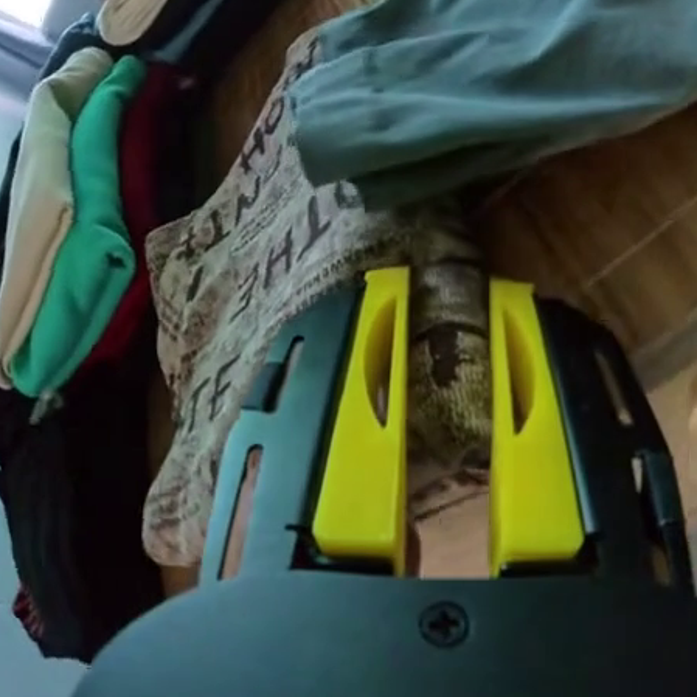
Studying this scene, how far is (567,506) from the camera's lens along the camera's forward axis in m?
0.065

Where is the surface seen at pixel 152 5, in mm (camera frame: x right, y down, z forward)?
(-304, -456, 473)

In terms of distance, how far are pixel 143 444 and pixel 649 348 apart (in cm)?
52.1

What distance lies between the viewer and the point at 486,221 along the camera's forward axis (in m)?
0.187

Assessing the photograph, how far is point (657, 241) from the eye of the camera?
5.09 inches

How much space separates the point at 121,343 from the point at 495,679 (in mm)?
530

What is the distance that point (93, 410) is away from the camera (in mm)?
480

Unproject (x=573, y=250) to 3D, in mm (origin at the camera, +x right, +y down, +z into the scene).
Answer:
(88, -38, 155)

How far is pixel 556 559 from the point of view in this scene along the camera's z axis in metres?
0.061

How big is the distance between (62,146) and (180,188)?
15.2 centimetres

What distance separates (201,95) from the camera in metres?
0.611

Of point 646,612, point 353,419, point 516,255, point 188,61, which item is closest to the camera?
point 646,612

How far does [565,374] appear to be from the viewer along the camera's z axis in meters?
0.084

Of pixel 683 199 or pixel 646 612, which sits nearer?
pixel 646 612

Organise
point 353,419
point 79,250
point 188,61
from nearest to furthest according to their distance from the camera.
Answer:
point 353,419 < point 79,250 < point 188,61

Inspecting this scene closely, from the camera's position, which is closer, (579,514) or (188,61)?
(579,514)

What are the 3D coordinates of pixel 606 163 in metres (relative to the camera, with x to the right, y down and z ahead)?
(0.103, -0.074, 0.146)

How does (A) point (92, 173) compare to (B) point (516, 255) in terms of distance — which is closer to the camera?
(B) point (516, 255)

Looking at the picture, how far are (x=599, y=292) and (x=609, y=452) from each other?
9.7cm

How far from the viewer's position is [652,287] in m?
0.130

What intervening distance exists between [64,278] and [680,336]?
485mm

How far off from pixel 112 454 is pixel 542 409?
0.505 metres

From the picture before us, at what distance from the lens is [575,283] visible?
15.3 centimetres
